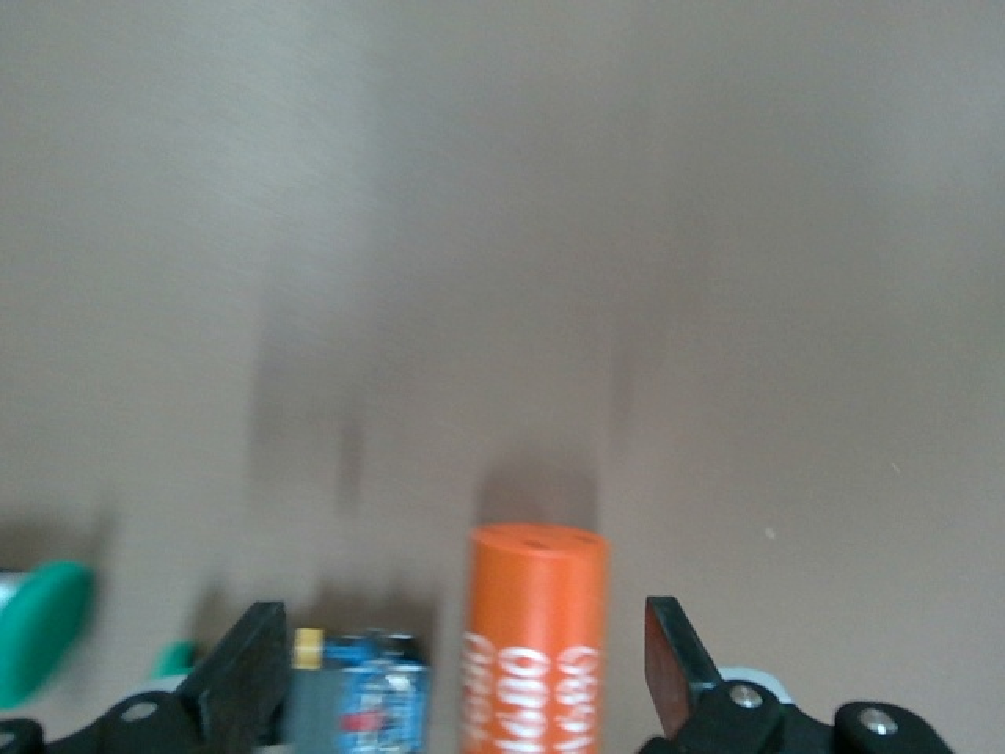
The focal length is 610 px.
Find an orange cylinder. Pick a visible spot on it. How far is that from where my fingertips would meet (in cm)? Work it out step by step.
Where the fingertips would meet: pixel (469, 613), depth: about 16.4 cm
Orange cylinder: pixel (531, 666), depth: about 18.3 cm
Ahead = object depth - fingertip depth = 18.3 - 16.4 = 1.9 cm
Right of the fingertips: about 1.8 cm
Down from the fingertips: about 2.3 cm
Distance = sqrt(ahead^2 + right^2 + down^2) = sqrt(1.9^2 + 1.8^2 + 2.3^2) = 3.5 cm
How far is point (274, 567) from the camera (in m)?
0.203
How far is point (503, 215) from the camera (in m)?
0.224
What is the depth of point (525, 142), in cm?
22.7
